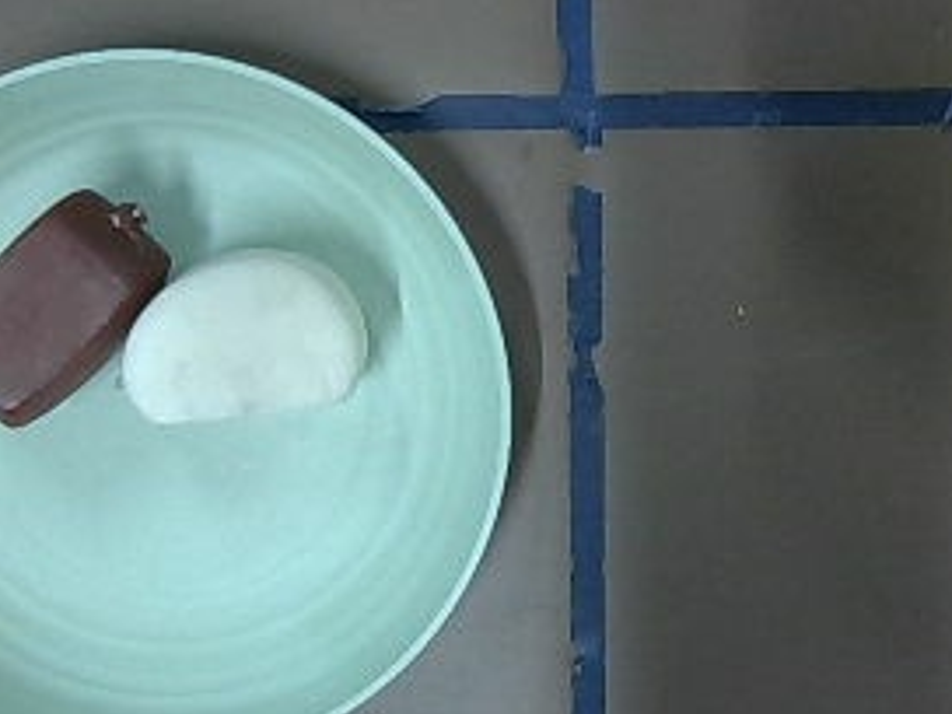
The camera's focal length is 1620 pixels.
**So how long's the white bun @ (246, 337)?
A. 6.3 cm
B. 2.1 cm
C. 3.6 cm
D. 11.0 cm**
A

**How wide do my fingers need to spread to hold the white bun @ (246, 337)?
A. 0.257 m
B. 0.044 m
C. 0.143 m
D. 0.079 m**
B

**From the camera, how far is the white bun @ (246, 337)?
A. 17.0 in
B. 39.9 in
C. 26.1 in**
A

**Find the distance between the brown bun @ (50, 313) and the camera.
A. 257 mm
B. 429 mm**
B

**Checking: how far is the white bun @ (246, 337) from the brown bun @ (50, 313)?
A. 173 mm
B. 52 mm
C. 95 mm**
B

